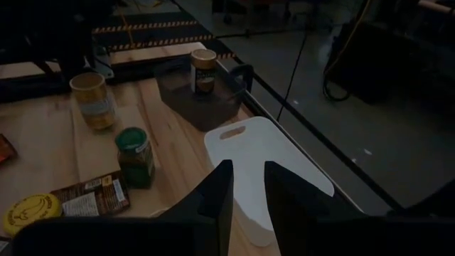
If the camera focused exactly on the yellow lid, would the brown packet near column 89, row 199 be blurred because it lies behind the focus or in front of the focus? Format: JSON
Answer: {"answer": "behind the focus"}
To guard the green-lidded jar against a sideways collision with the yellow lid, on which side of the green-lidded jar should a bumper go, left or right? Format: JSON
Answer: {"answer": "left"}
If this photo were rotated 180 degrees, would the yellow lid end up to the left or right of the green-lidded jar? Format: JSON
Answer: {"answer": "right"}
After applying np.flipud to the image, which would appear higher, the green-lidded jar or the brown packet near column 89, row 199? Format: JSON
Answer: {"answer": "the brown packet"}
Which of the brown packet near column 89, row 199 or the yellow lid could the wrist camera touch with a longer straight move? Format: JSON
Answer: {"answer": "the brown packet"}
